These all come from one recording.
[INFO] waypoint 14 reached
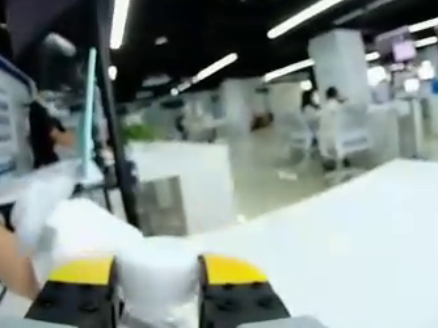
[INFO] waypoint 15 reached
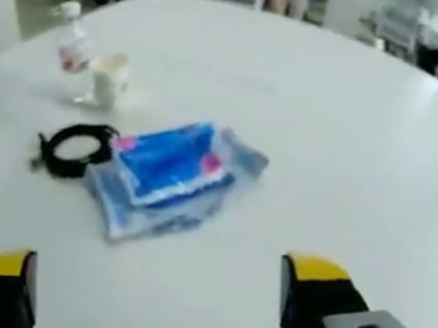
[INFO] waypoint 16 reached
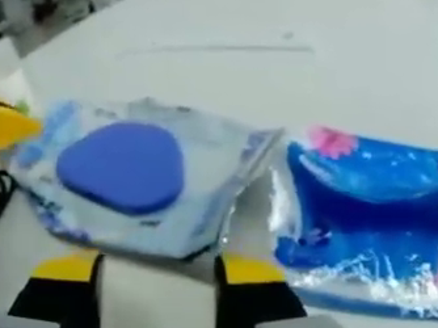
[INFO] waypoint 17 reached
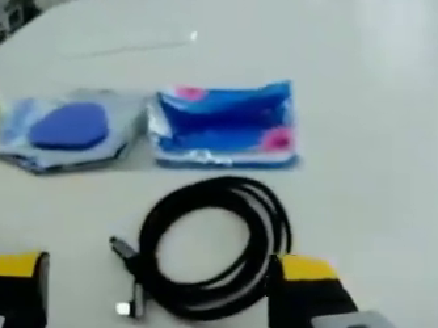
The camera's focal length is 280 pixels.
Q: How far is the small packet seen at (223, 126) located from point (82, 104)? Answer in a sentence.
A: The vector from the small packet seen at (223, 126) to point (82, 104) has a length of 0.18 m.
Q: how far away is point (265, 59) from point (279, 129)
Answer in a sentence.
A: Measured point to point, point (279, 129) and point (265, 59) are 0.15 m apart.
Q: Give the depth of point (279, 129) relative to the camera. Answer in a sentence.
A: The camera is separated from point (279, 129) by 0.25 m.
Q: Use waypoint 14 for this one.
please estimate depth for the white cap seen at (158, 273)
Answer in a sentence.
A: The estimated depth of the white cap seen at (158, 273) from the camera is 0.10 m.
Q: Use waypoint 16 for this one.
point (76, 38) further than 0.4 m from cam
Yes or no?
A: yes
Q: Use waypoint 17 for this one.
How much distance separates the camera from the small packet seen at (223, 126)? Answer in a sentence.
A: The camera is separated from the small packet seen at (223, 126) by 0.26 m.
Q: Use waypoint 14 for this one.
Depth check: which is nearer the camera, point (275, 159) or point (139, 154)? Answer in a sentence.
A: Measured from the camera, the closer of point (275, 159) and point (139, 154) is point (139, 154).
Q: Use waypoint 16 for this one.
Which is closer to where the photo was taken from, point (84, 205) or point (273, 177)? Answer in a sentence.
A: The nearer to the camera, of point (84, 205) and point (273, 177), is point (273, 177).
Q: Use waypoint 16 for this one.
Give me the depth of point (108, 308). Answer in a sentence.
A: Relative to the camera, point (108, 308) sits at a depth of 0.12 m.
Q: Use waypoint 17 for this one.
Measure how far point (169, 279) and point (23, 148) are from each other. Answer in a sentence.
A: The 3D distance between point (169, 279) and point (23, 148) comes to 0.24 m.
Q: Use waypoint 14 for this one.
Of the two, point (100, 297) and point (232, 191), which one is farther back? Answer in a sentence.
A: Of point (100, 297) and point (232, 191), the one farther from the camera is point (232, 191).
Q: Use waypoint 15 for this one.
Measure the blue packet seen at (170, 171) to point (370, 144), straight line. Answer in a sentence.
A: The vector from the blue packet seen at (170, 171) to point (370, 144) has a length of 0.37 m.
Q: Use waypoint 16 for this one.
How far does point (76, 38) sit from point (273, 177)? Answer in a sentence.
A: The segment joining point (273, 177) and point (76, 38) has a length of 0.66 m.
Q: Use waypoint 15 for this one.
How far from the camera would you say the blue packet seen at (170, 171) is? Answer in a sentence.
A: The depth of the blue packet seen at (170, 171) is 0.33 m.
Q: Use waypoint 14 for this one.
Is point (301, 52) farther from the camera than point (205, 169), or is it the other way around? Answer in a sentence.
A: Seen from the camera, of point (301, 52) and point (205, 169) the further one is point (301, 52).
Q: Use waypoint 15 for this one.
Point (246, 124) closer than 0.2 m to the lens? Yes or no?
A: no
